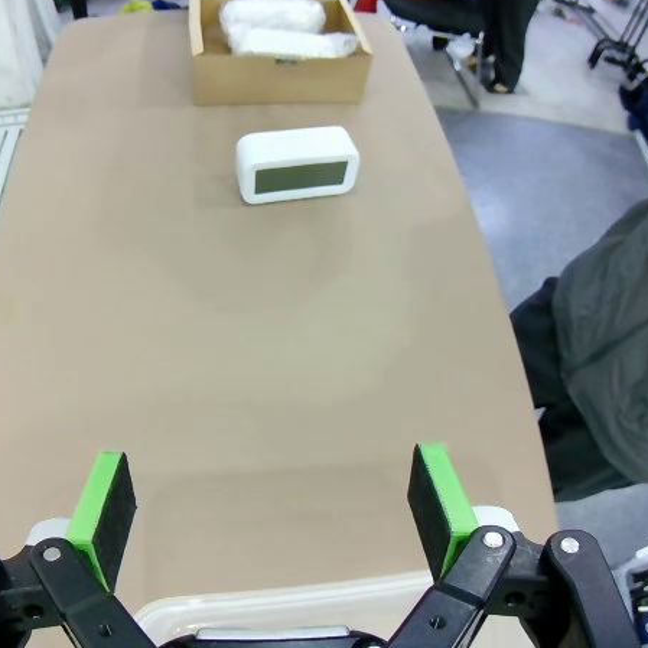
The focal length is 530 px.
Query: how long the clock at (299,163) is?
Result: ~14.0 centimetres
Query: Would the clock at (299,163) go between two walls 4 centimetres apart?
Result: no
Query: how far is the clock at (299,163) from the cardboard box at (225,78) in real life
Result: ~19.8 centimetres
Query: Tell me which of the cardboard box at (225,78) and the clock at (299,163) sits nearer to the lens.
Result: the clock
